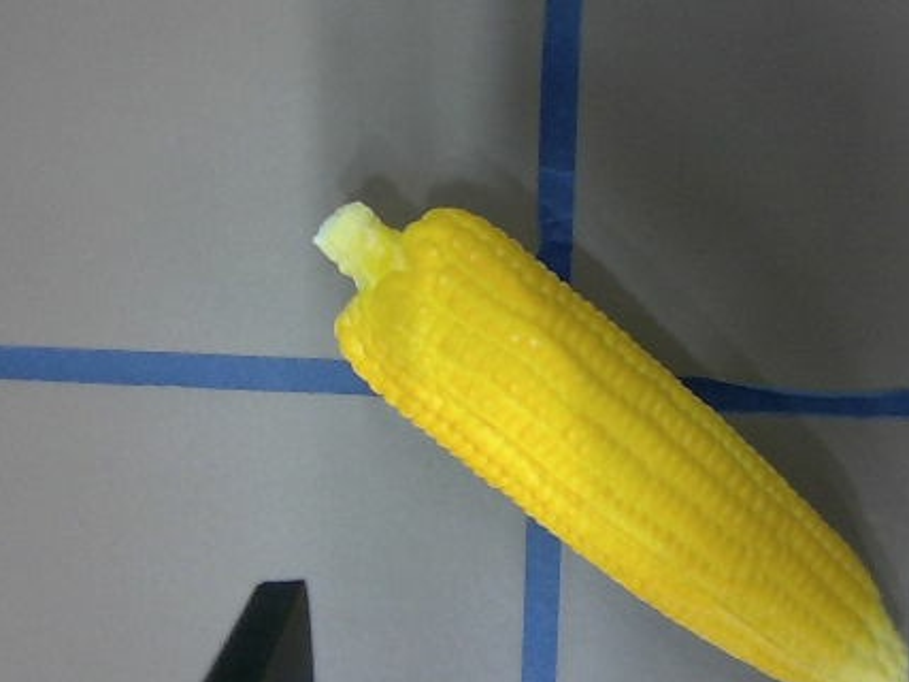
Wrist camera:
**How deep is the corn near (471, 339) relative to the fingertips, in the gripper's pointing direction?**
6.8 cm.

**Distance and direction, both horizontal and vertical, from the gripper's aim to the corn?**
Left by 2.6 cm, up by 2.8 cm.

